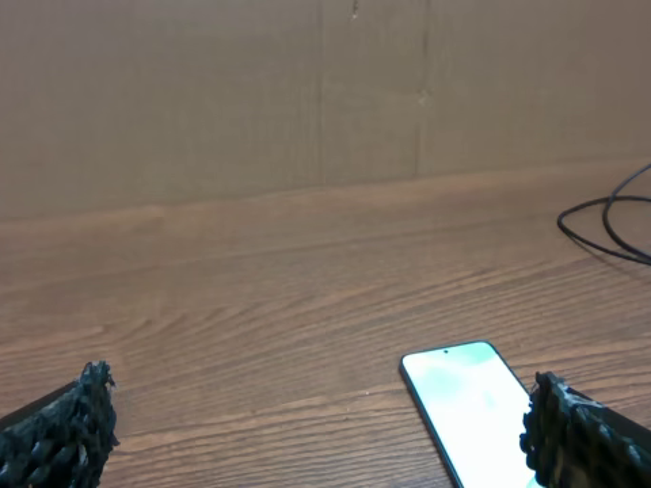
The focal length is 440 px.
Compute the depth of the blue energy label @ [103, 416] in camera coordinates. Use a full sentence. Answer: I can't tell, because I don't see any blue energy label.
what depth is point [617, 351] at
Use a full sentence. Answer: Point [617, 351] sits 13.4 inches from the camera.
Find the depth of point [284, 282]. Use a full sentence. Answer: The distance between the lens and point [284, 282] is 16.9 inches.
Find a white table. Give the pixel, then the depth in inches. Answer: I don't see a white table.
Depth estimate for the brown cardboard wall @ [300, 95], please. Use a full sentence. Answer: The brown cardboard wall @ [300, 95] appears at a camera distance of 22.7 inches.
